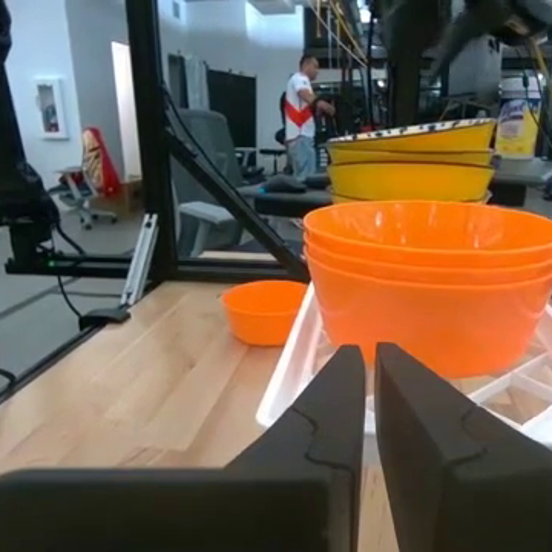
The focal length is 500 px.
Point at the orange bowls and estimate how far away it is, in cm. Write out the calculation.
Location: (434, 292)
Edge pixels: (314, 282), (550, 295)
Size in the image = √((550 − 314)² + (295 − 282)²) = 236 px
Actual size ≈ 9.3 cm
Depth = focal length × actual size / size in the image = 500 × 9.3 / 236 = 19.7 cm
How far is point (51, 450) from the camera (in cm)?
38.8
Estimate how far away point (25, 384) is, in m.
0.48
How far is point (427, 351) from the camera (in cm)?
19.0
